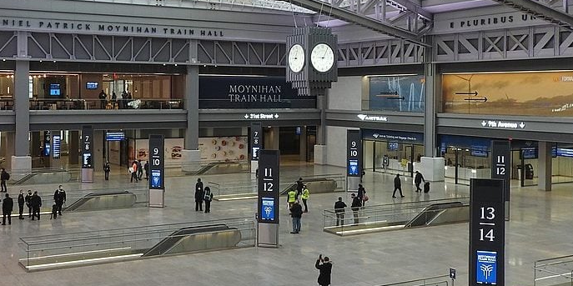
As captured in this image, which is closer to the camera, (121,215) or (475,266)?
(475,266)

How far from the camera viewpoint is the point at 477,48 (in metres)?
41.6

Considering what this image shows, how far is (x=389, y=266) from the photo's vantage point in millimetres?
21888

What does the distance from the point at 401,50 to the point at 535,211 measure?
643 inches

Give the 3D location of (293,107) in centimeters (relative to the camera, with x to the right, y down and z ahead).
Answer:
(48, -274, 5399)

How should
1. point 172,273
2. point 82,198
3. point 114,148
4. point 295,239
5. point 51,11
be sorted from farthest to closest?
point 114,148
point 51,11
point 82,198
point 295,239
point 172,273

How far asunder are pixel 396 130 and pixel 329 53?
23379 mm

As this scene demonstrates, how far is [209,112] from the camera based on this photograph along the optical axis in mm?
50023

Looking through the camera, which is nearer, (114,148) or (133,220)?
(133,220)

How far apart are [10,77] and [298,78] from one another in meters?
28.3

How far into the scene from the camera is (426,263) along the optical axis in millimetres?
22495

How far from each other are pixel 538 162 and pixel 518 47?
7511 millimetres

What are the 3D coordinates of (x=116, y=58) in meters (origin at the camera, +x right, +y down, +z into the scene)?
(-11.22, -5.55, 44.66)

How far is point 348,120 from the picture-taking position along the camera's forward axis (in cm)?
5203

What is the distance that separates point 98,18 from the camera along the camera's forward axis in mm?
42519

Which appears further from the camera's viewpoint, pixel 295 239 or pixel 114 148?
pixel 114 148

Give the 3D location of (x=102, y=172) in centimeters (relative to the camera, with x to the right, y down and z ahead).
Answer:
(-1279, 204, 4725)

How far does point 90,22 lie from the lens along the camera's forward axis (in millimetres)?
42297

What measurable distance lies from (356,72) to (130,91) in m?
16.8

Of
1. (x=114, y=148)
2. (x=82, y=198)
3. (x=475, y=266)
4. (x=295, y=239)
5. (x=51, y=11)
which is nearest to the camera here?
(x=475, y=266)

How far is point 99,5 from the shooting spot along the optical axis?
42175 millimetres

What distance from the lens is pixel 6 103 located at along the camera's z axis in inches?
1663

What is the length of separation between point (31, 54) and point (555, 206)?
30.6 m
